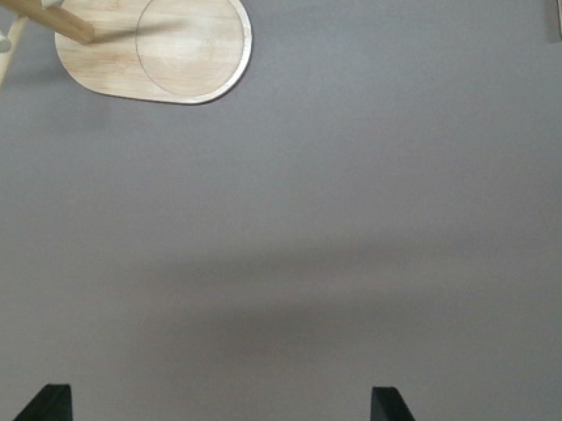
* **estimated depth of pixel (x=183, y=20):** 536 millimeters
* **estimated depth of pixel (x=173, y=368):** 603 millimeters
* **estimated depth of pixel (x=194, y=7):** 534 millimeters
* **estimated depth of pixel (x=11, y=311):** 597 millimeters
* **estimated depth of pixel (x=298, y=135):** 561 millimeters
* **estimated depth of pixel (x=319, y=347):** 596 millimeters
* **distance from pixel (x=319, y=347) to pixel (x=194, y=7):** 406 millimeters
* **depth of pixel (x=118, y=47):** 541 millimeters
